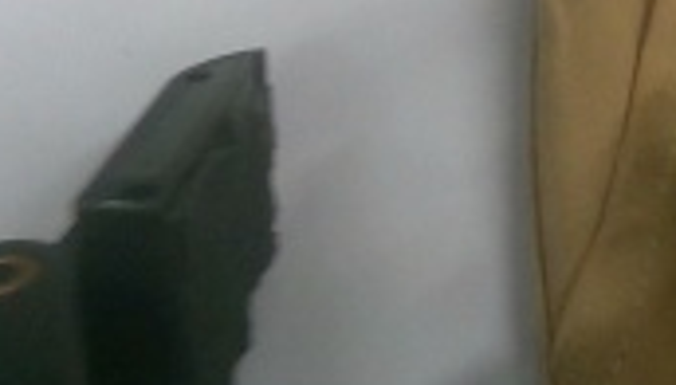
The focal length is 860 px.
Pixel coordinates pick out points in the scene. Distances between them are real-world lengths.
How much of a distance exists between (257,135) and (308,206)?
0.80 inches

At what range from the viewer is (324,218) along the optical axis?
0.110 metres

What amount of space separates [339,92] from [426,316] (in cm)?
3.2

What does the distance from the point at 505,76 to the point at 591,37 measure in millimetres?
23

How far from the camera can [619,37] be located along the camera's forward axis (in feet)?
0.302

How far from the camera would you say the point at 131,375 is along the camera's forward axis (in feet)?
0.247

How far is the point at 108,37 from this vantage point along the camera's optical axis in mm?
122

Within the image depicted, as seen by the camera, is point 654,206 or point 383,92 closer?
point 654,206

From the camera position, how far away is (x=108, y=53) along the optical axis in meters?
0.121

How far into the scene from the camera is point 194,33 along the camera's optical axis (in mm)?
121

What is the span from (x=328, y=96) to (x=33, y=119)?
0.131 feet

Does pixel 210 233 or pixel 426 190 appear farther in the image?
pixel 426 190

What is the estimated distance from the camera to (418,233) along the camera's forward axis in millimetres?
108

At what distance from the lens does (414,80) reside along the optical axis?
0.377 ft

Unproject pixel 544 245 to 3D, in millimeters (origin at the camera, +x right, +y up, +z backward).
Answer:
(25, -6, -101)

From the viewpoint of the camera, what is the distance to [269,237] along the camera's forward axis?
0.107 m

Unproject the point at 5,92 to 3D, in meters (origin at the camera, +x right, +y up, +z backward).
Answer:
(-0.045, 0.014, -0.120)

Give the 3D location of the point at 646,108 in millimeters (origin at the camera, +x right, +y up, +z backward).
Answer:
(34, 9, -91)

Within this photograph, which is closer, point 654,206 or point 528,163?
point 654,206

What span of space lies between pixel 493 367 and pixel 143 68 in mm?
61
